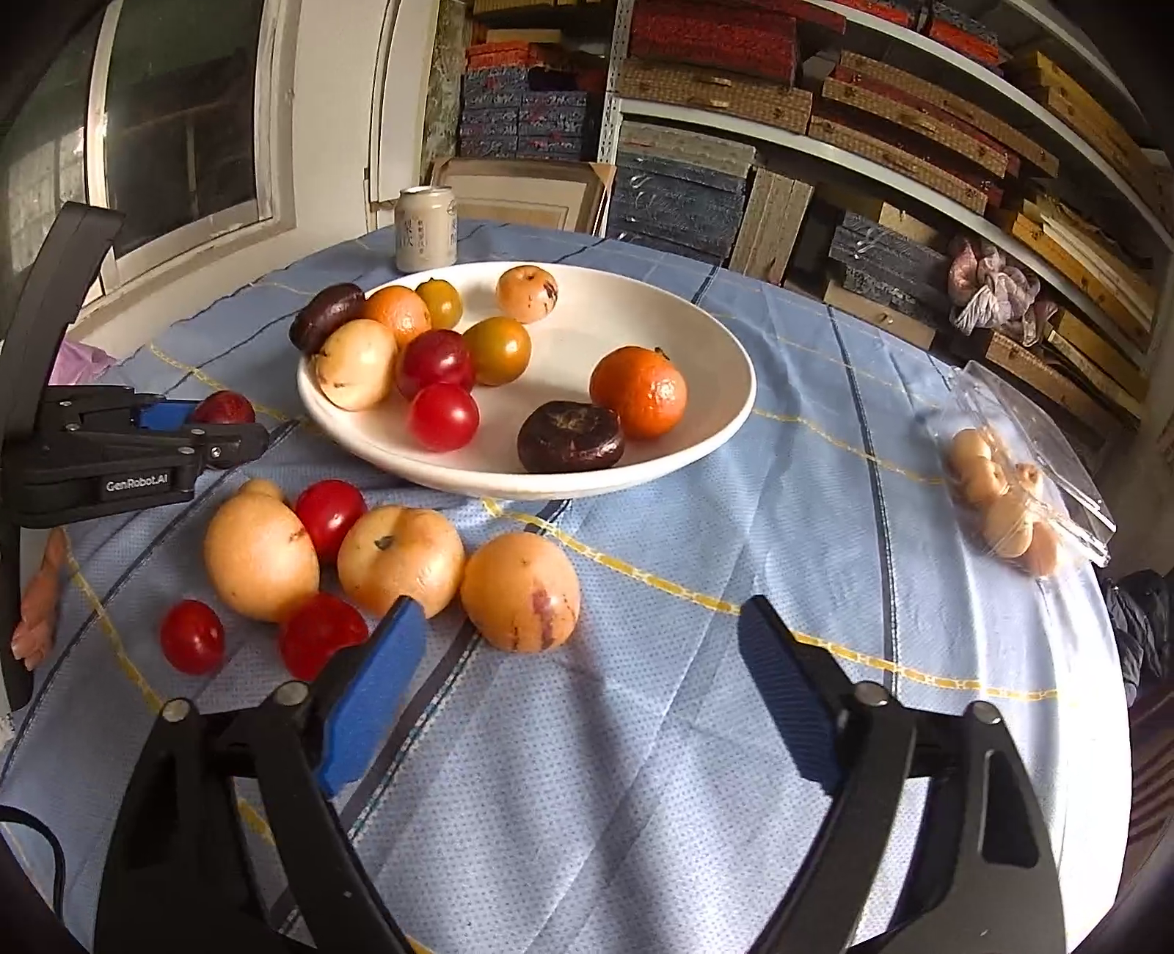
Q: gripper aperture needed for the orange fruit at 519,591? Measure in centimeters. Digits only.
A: 3.6
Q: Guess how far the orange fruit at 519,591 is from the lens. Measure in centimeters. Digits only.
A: 13.1
